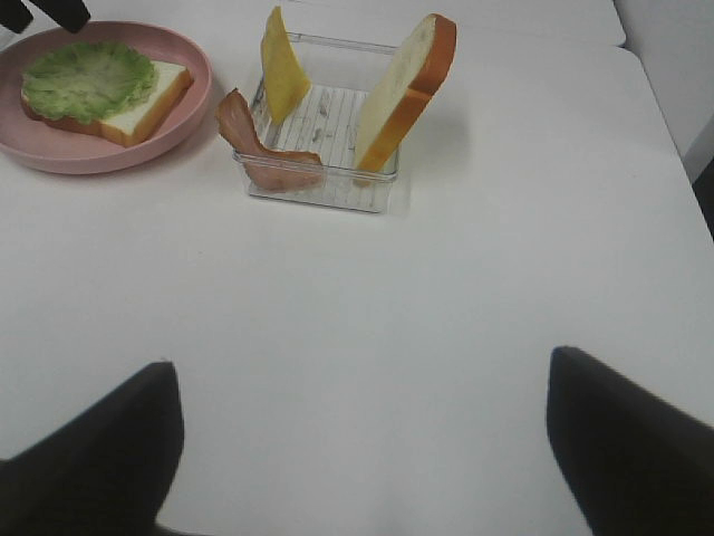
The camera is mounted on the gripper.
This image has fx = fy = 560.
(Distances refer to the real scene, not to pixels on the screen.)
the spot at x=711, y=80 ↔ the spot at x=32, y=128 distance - 609 millimetres
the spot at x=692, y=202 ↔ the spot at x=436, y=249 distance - 248 millimetres
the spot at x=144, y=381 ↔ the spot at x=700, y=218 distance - 523 millimetres
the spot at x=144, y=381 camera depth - 104 millimetres
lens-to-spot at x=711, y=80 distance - 509 millimetres
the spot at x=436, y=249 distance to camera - 453 millimetres
